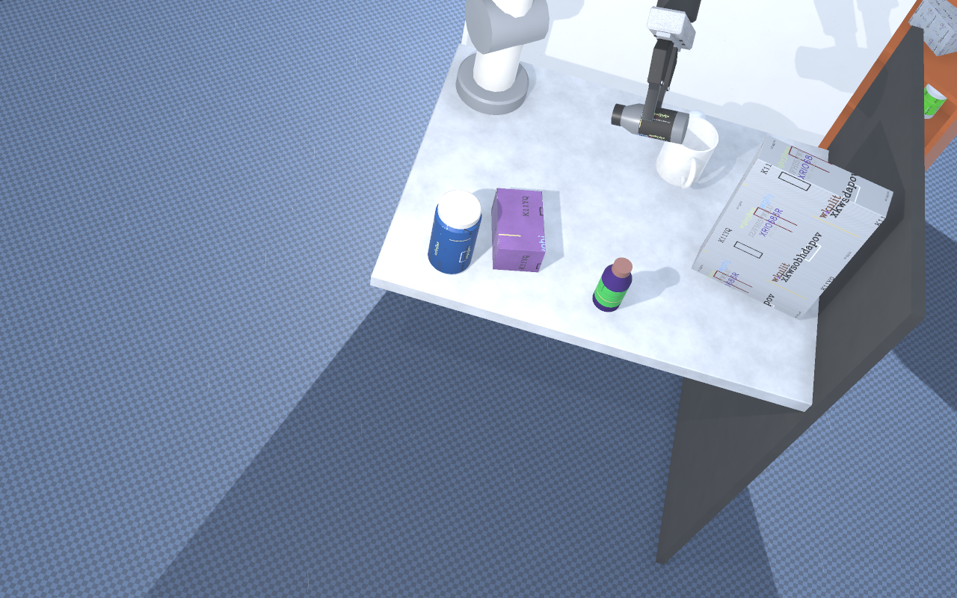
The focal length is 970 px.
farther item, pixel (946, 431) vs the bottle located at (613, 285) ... pixel (946, 431)
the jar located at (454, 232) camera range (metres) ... 1.48
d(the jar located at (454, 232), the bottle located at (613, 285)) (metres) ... 0.26
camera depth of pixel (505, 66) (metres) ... 1.71
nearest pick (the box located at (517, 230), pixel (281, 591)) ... box located at (517, 230)
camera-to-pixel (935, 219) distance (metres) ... 2.94
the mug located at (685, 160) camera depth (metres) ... 1.69
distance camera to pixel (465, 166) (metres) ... 1.70
